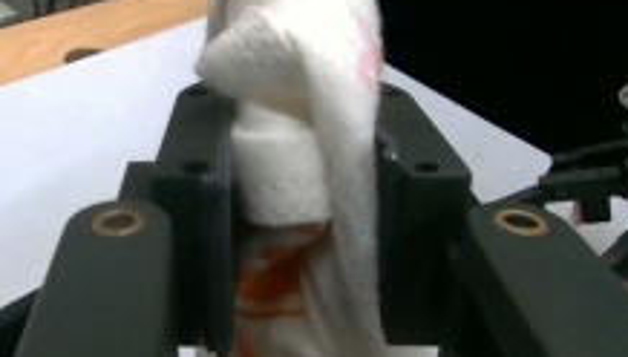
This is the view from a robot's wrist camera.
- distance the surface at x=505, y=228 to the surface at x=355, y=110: 2.7 centimeters.
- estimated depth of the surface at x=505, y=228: 7.7 centimeters.
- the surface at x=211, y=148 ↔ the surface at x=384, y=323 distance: 3.5 centimeters.
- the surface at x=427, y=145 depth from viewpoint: 9.2 centimeters.
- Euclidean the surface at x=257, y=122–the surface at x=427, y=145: 2.5 centimeters.
